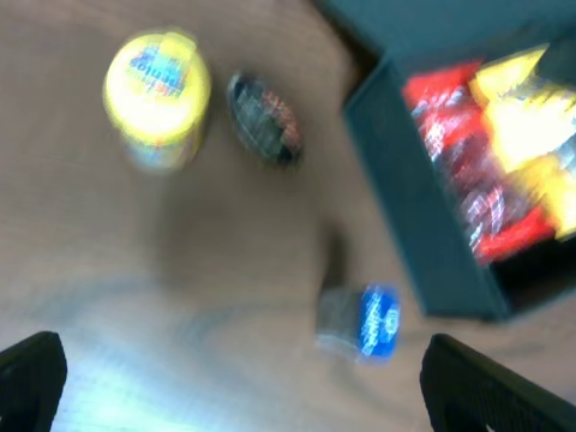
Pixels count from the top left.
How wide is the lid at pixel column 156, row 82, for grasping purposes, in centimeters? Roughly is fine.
6

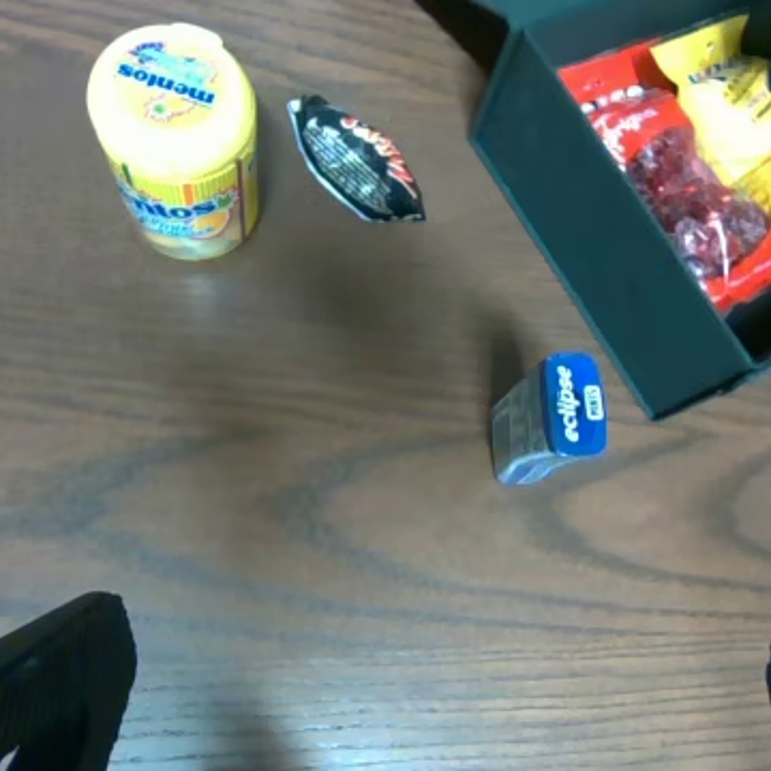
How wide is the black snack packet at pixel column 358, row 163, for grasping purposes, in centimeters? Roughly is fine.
4

